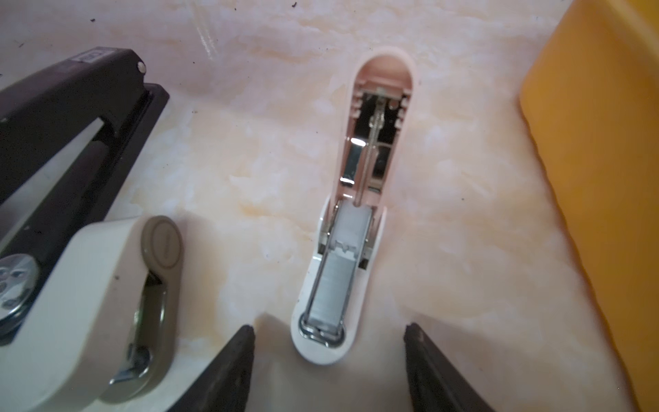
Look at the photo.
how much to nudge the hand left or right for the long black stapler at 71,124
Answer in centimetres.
left 12.3 centimetres

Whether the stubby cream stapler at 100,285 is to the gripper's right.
no

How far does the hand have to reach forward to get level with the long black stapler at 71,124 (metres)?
about 0.056 metres

